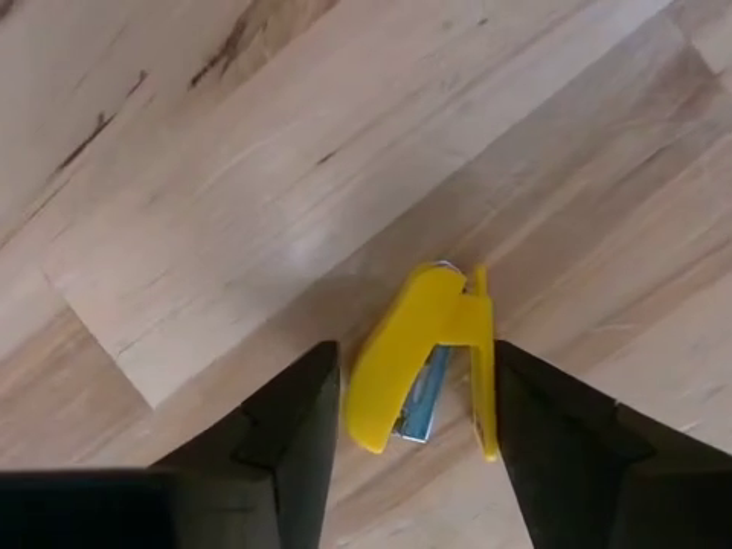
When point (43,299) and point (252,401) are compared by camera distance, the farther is point (43,299).
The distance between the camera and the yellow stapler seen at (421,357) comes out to 10.4 centimetres.
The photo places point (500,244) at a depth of 10.9 centimetres.
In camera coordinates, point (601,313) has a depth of 10.9 centimetres.
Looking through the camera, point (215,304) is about 11.5 centimetres away.
